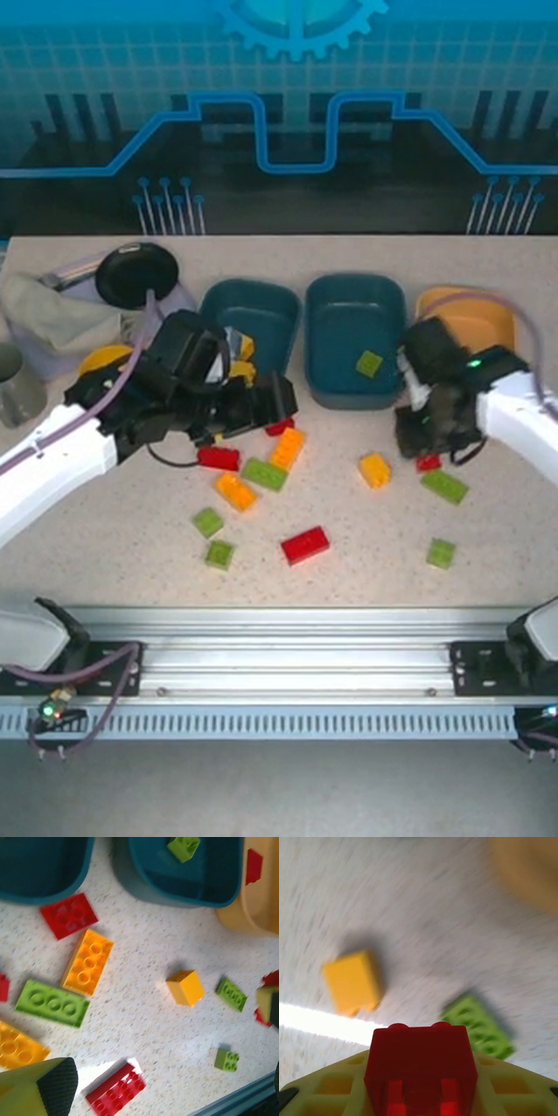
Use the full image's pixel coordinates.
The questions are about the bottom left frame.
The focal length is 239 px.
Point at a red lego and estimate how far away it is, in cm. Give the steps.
Pixel: (253, 866)
Edge pixels: (252, 882), (255, 852)
Size in the image = sqrt((255 - 252)**2 + (882 - 852)**2) = 30 px
Actual size ~ 4.6 cm
Depth = focal length * actual size / size in the image = 239 * 4.6 / 30 = 36.6 cm
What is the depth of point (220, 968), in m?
0.390
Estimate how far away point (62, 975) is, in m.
0.250
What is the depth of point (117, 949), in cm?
28.4
